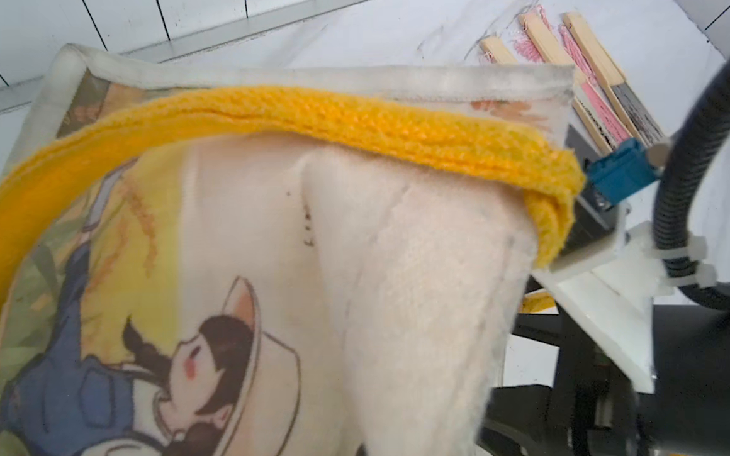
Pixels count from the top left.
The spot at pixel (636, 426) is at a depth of 14.9 centimetres.
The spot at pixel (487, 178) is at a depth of 8.4 centimetres.
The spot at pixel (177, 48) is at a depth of 38.9 centimetres.
